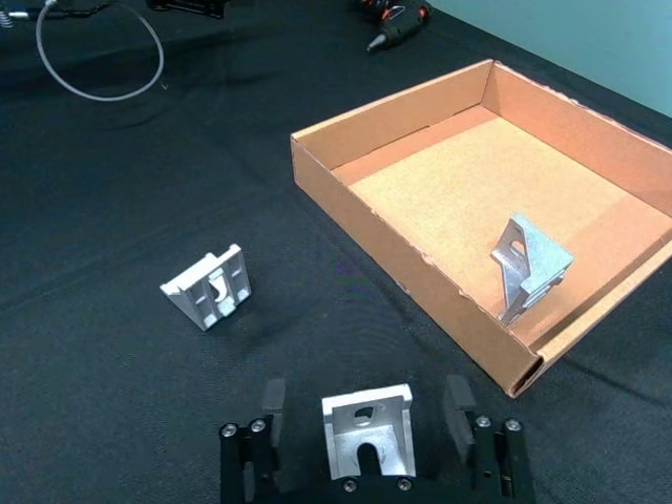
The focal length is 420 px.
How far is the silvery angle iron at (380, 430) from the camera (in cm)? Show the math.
True size ≈ 3.6 cm
Endpoints: (325, 434), (412, 429)
Apparent size = √((412 − 325)² + (434 − 429)²) = 87 px
Depth = focal length × true size / apparent size = 420 × 3.6 / 87 = 17.4 cm
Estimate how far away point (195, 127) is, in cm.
34.5
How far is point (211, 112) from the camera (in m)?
0.36
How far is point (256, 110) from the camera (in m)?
0.36
